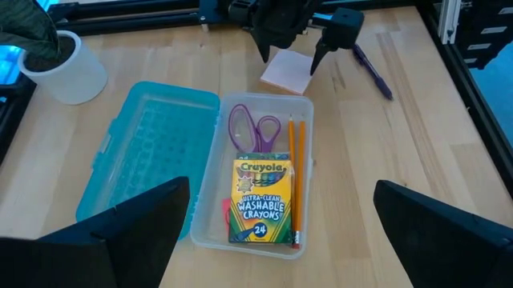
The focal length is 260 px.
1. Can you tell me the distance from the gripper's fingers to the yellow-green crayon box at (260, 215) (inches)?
7.5 inches
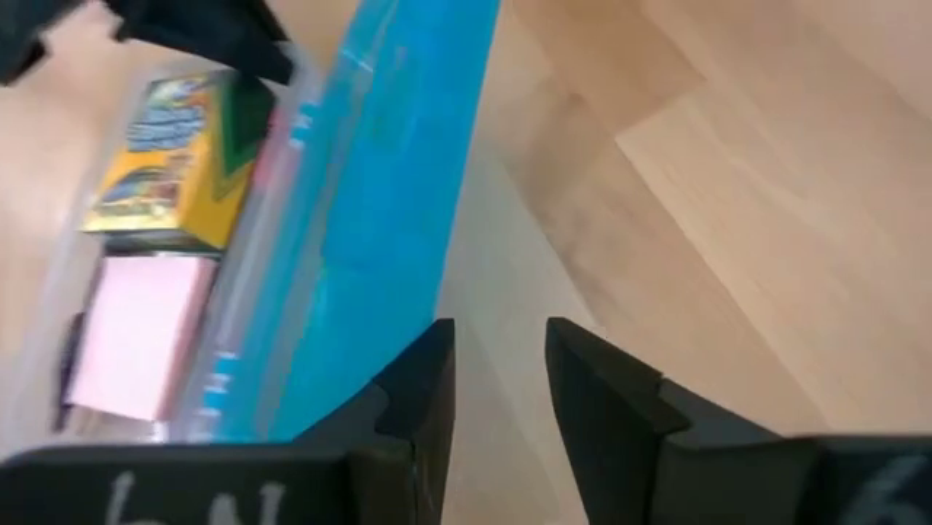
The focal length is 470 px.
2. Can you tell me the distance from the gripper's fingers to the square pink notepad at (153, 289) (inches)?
7.6 inches
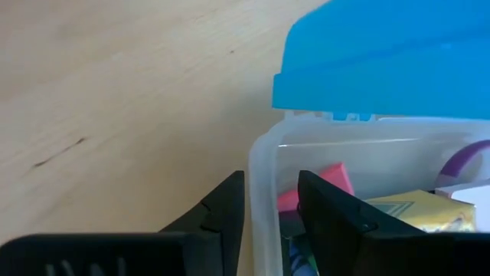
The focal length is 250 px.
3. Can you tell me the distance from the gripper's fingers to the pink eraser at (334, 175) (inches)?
1.8 inches
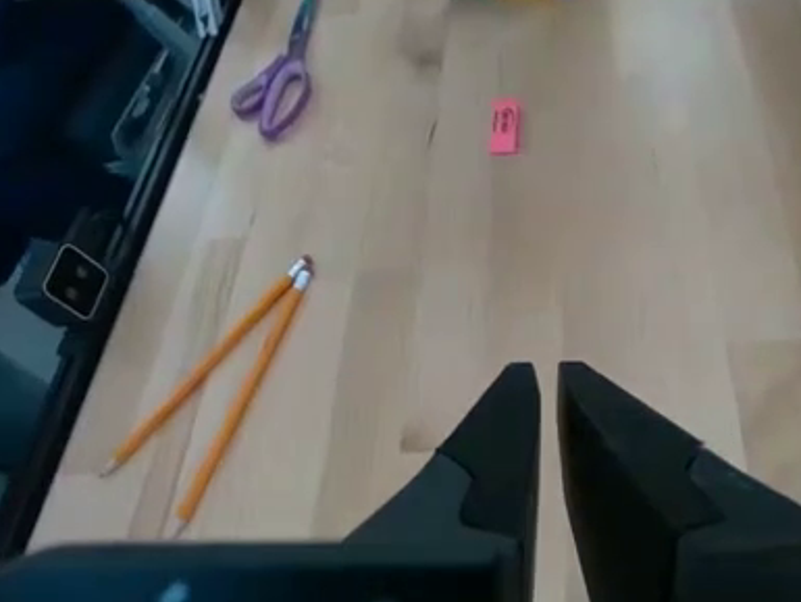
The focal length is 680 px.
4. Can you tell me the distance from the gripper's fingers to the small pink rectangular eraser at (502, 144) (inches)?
16.1 inches
